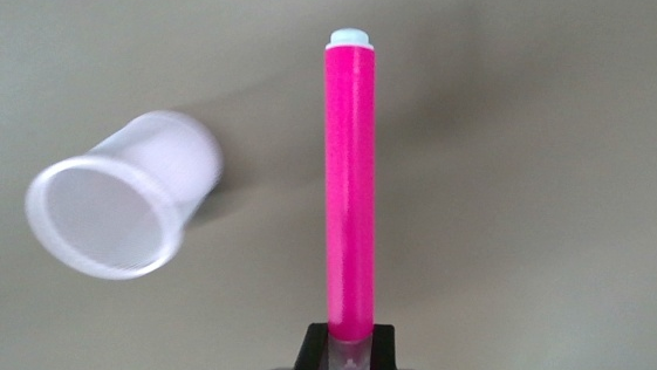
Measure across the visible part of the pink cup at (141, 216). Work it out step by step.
Real size ≈ 9.0 cm
Opposite edges: (100, 143), (166, 262)
Size in pixels = √((166 - 100)² + (262 - 143)²) = 136 px
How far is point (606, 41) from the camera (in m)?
0.322
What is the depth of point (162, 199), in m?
0.283
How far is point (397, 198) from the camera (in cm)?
38.7
